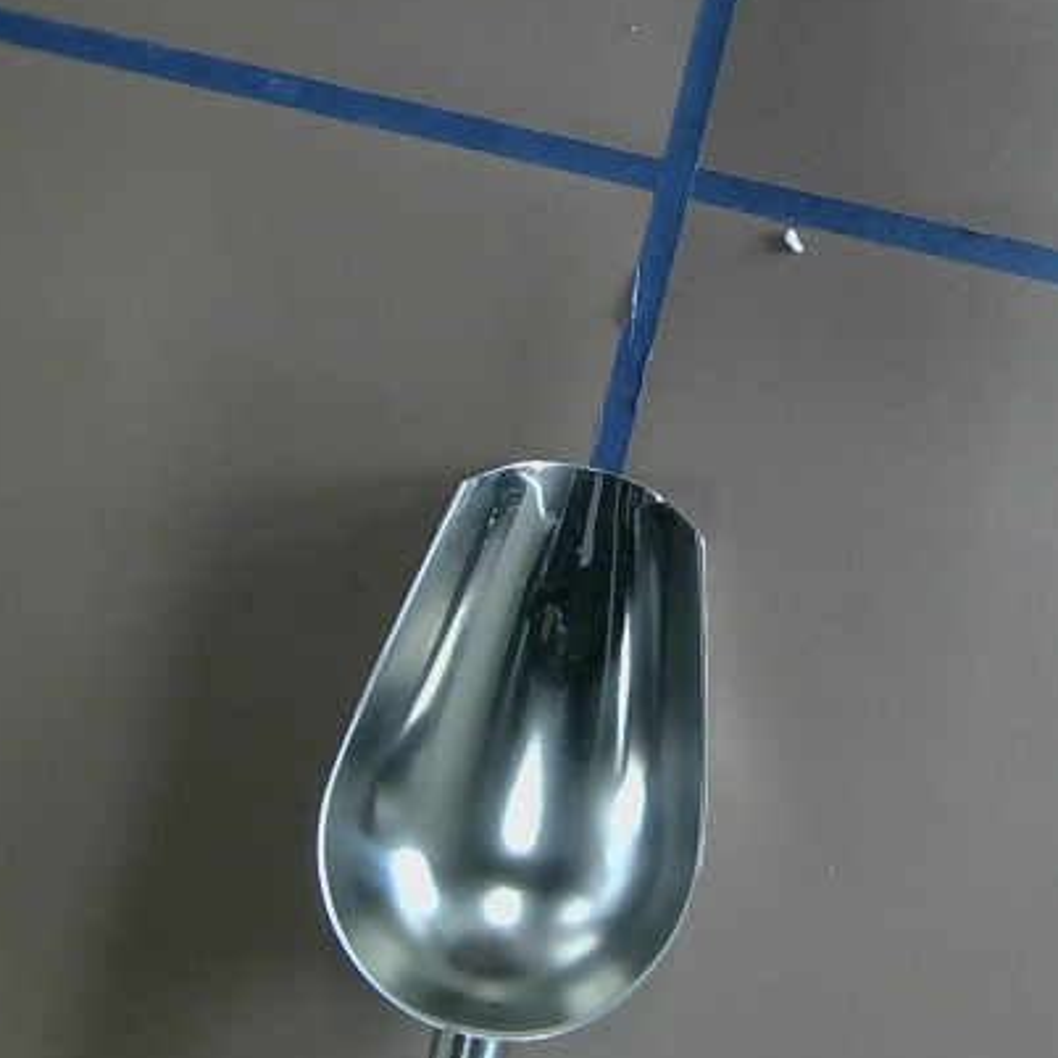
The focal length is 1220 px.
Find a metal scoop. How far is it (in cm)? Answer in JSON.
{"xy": [517, 788], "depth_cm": 32.8}
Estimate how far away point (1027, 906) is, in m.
0.352
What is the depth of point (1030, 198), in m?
0.364
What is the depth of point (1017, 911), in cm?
35.2
